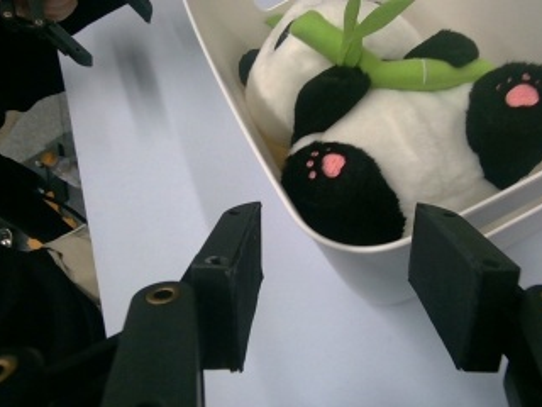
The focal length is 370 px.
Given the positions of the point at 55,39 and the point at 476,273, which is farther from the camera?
the point at 55,39

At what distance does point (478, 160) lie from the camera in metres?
0.192

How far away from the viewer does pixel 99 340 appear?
46.0 cm

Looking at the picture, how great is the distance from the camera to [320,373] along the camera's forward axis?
25.8cm

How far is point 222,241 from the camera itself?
8.4cm

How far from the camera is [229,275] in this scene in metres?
0.072

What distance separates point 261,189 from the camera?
0.343 m

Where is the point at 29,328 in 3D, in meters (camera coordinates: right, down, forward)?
(-0.263, 0.137, 0.424)

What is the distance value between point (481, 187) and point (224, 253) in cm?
17.3

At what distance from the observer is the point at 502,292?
66 millimetres

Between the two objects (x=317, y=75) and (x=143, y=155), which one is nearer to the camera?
(x=317, y=75)

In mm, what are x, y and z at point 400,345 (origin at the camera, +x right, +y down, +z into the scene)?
(90, 98, 248)

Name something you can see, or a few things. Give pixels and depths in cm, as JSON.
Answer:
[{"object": "bin", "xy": [366, 272], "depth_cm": 16.8}, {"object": "panda", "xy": [398, 128], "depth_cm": 19.4}]

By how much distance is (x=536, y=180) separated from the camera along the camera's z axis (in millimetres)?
139

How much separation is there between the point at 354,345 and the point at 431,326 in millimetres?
55

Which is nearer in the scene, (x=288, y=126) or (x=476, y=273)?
(x=476, y=273)

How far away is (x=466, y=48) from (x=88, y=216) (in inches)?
14.77

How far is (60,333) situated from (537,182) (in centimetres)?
47.8
